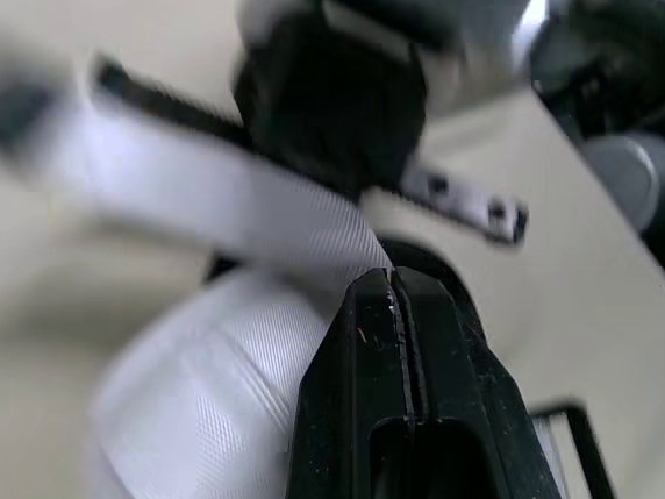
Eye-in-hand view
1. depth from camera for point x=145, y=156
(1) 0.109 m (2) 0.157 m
(1) 0.109 m
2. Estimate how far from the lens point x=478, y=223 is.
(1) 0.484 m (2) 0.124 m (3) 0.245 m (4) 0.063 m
(2) 0.124 m
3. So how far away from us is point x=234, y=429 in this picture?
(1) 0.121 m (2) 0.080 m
(2) 0.080 m
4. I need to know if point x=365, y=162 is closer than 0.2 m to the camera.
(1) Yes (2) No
(1) Yes
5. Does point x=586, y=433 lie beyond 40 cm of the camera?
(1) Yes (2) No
(2) No
